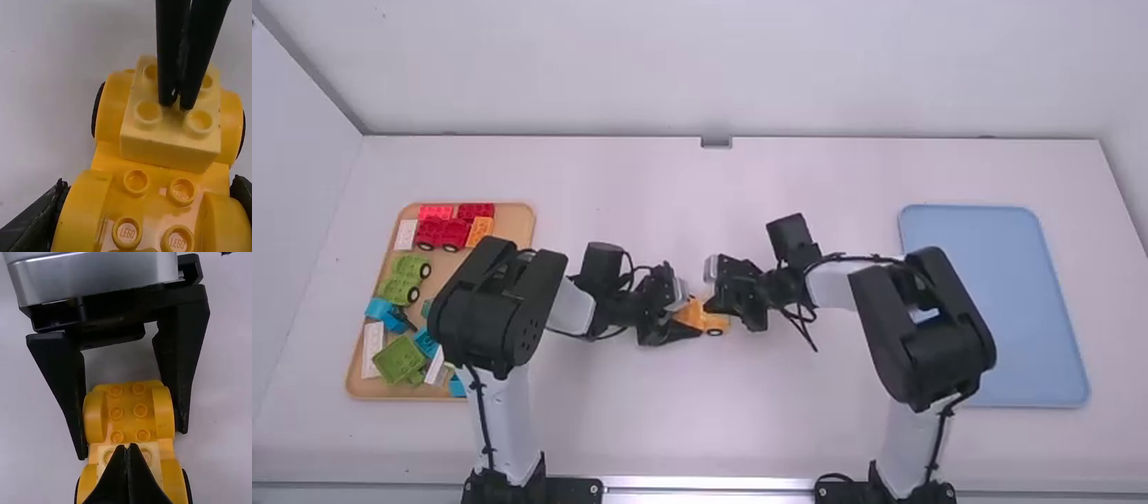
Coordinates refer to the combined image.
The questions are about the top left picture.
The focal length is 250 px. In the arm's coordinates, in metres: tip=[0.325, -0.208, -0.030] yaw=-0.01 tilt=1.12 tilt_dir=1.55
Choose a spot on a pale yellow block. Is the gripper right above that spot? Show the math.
Pale yellow block: pixel (170, 148)
Where the gripper would land: (139, 195)
Offset right in the picture ~ 0.011 m
Offset up in the picture ~ 0.008 m
Picture right, in the arm's axes = (cos(yaw), sin(yaw)) = (cos(-0.01), sin(-0.01)) = (1.000, -0.010)
Picture up, in the arm's axes = (-sin(yaw), cos(yaw)) = (0.010, 1.000)
Move = offset right * picture right + offset up * picture up = 0.011 * (1.000, -0.010) + 0.008 * (0.010, 1.000) = (0.011, 0.008) m
Goal = tip + move = (0.325, -0.208) + (0.011, 0.008) = (0.336, -0.200) m
Length of the move = sqrt(0.011**2 + 0.008**2) = 0.014 m
Lined up (within 0.02 m)? 0.014 < 0.02, so yes
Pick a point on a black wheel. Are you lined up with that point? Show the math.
Black wheel: pixel (95, 117)
Where the gripper would land: (139, 195)
Offset right in the picture ~ -0.018 m
Offset up in the picture ~ 0.028 m
Picture right, in the arm's axes = (cos(yaw), sin(yaw)) = (cos(-0.01), sin(-0.01)) = (1.000, -0.010)
Picture up, in the arm's axes = (-sin(yaw), cos(yaw)) = (0.010, 1.000)
Move = offset right * picture right + offset up * picture up = -0.018 * (1.000, -0.010) + 0.028 * (0.010, 1.000) = (-0.018, 0.028) m
Goal = tip + move = (0.325, -0.208) + (-0.018, 0.028) = (0.307, -0.180) m
Length of the move = sqrt((-0.018)**2 + 0.028**2) = 0.033 m
Lined up (within 0.02 m)? 0.033 >= 0.02, so no
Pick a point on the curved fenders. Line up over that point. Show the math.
Curved fenders: pixel (83, 207)
Where the gripper would land: (139, 195)
Offset right in the picture ~ -0.016 m
Offset up in the picture ~ -0.011 m
Picture right, in the arm's axes = (cos(yaw), sin(yaw)) = (cos(-0.01), sin(-0.01)) = (1.000, -0.010)
Picture up, in the arm's axes = (-sin(yaw), cos(yaw)) = (0.010, 1.000)
Move = offset right * picture right + offset up * picture up = -0.016 * (1.000, -0.010) + (-0.011) * (0.010, 1.000) = (-0.016, -0.011) m
Goal = tip + move = (0.325, -0.208) + (-0.016, -0.011) = (0.309, -0.219) m
Length of the move = sqrt((-0.016)**2 + (-0.011)**2) = 0.019 m
Lined up already (within 0.02 m)? 0.019 < 0.02, so yes
